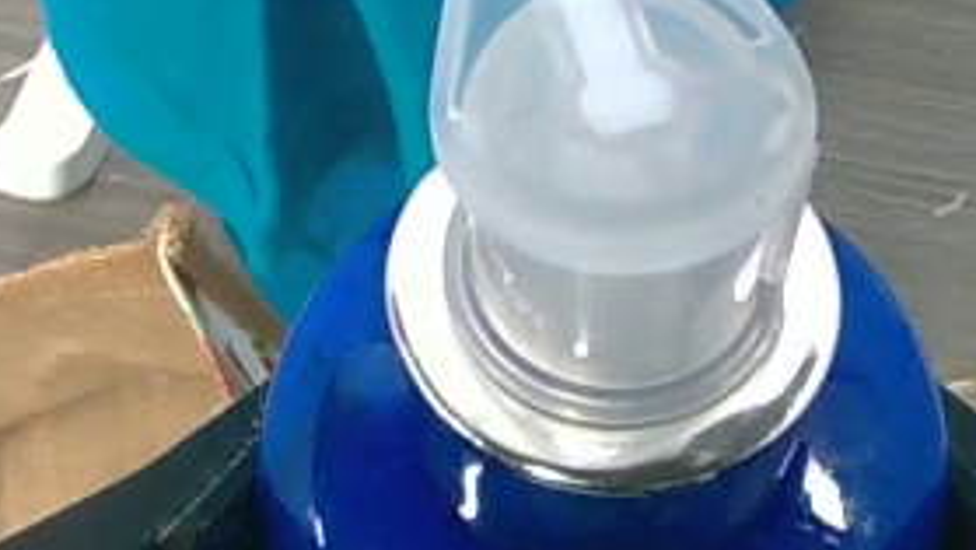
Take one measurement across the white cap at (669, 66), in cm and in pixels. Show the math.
Real size ≈ 2.2 cm
Edges: (433, 74), (804, 63)
Apparent size = √((804 − 433)² + (74 − 63)²) = 371 px
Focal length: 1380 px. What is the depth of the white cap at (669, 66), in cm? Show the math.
Depth = focal length × real size / apparent size = 1380 × 2.2 / 371 = 8.2 cm
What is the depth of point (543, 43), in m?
0.075
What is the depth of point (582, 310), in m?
0.079
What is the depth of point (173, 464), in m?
0.112
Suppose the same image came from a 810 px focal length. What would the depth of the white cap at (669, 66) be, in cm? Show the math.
Depth = focal length × real size / apparent size = 810 × 2.2 / 371 = 4.8 cm
